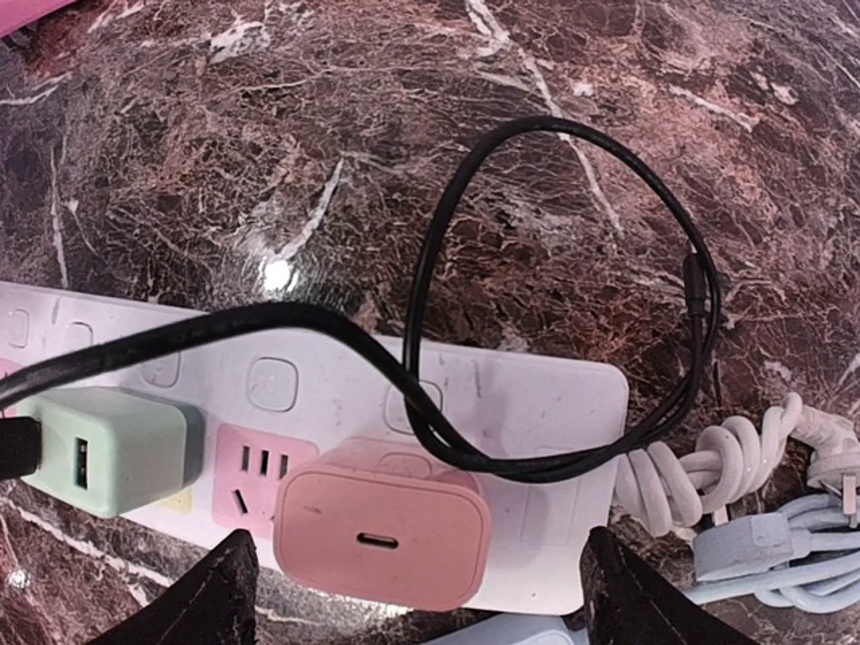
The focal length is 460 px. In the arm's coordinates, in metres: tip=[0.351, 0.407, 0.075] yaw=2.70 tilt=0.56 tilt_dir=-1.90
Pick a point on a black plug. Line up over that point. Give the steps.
Black plug: pixel (22, 436)
Going straight down, the gripper lands at: (419, 557)
Offset right in the picture: about -0.095 m
Offset up in the picture: about 0.024 m
Picture right, in the arm's axes = (cos(yaw), sin(yaw)) = (cos(2.70), sin(2.70)) = (-0.904, 0.427)
Picture up, in the arm's axes = (-sin(yaw), cos(yaw)) = (-0.427, -0.904)
Move = offset right * picture right + offset up * picture up = -0.095 * (-0.904, 0.427) + 0.024 * (-0.427, -0.904) = (0.076, -0.062) m
New position = tip + move = (0.351, 0.407) + (0.076, -0.062) = (0.427, 0.345) m
Length of the move = sqrt(0.076^2 + (-0.062)^2) = 0.098 m
Lined up before moving (within 0.02 m)? 0.098 >= 0.02, so no
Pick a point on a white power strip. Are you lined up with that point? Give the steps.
White power strip: pixel (285, 383)
Going straight down, the gripper lands at: (419, 557)
Offset right in the picture: about -0.041 m
Offset up in the picture: about 0.039 m
Picture right, in the arm's axes = (cos(yaw), sin(yaw)) = (cos(2.70), sin(2.70)) = (-0.904, 0.427)
Picture up, in the arm's axes = (-sin(yaw), cos(yaw)) = (-0.427, -0.904)
Move = offset right * picture right + offset up * picture up = -0.041 * (-0.904, 0.427) + 0.039 * (-0.427, -0.904) = (0.020, -0.053) m
New position = tip + move = (0.351, 0.407) + (0.020, -0.053) = (0.371, 0.354) m
Length of the move = sqrt(0.020^2 + (-0.053)^2) = 0.057 m
Lined up (within 0.02 m)? 0.057 >= 0.02, so no
